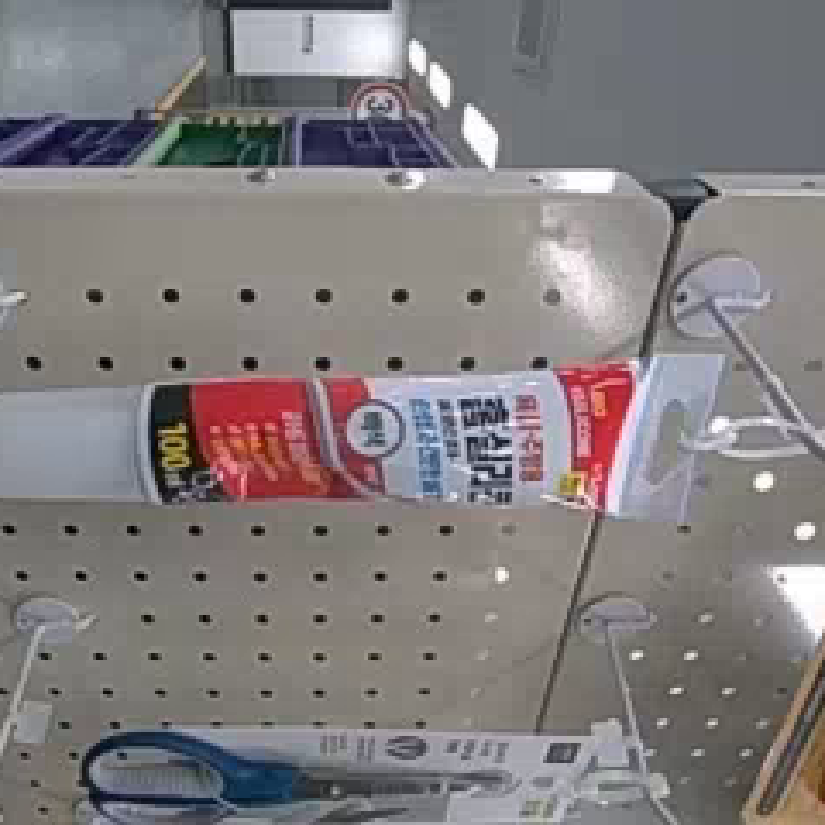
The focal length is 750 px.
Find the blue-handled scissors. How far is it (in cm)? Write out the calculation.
Pixel: (201, 782)
Edges: (84, 775), (503, 775)
Apparent size = 503 - 84 = 419 px
Actual size ~ 17.0 cm
Depth = focal length * actual size / apparent size = 750 * 17.0 / 419 = 30.4 cm
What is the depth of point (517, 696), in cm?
41.1
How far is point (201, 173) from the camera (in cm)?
27.3
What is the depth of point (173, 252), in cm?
27.4
